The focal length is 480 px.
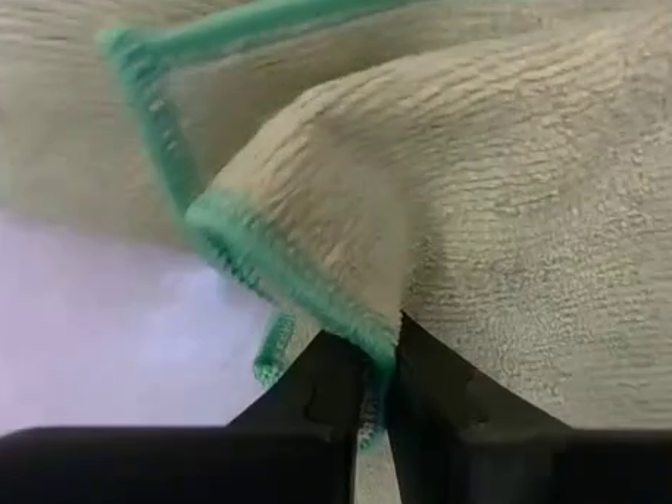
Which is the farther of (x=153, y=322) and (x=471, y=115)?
(x=153, y=322)

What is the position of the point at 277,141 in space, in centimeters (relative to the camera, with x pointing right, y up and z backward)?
(-1.1, 2.1, -9.1)

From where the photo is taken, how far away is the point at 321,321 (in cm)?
9.2

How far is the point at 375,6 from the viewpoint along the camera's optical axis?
0.10 meters

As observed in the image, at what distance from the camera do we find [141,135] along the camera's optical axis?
10.8 centimetres

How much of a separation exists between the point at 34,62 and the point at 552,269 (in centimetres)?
12.6

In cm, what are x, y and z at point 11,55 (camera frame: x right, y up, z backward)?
(-7.1, 4.3, -10.2)

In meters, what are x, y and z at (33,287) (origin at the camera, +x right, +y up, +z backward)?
(-0.076, -0.009, -0.117)

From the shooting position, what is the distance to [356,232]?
98 mm

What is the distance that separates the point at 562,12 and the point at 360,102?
5.0 centimetres

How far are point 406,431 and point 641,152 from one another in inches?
3.31

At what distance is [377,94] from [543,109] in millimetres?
36

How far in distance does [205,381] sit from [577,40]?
121mm

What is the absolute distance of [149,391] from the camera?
12.7 centimetres

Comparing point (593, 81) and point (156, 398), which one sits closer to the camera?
point (593, 81)

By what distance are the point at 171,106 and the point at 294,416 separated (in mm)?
78

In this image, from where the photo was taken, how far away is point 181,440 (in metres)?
0.03

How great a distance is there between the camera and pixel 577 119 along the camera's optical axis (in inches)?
4.05

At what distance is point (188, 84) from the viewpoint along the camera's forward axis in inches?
4.15

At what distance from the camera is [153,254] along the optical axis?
0.12 meters

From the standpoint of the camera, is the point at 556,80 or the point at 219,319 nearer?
the point at 556,80
